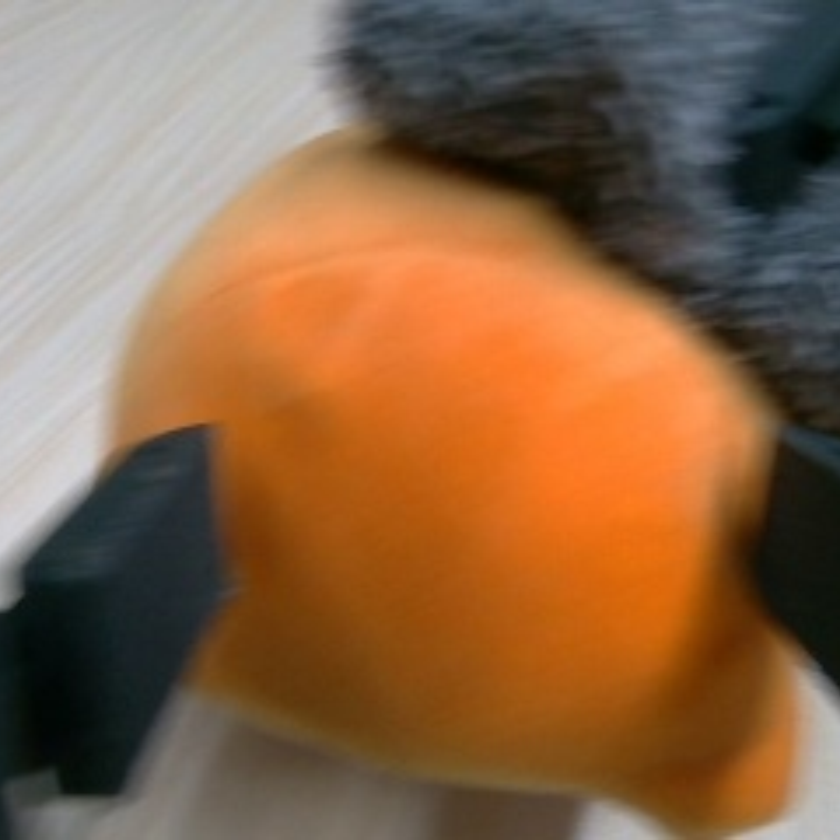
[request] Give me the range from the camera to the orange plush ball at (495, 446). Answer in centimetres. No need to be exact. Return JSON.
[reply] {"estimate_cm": 9}
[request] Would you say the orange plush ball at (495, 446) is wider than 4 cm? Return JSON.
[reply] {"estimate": true}
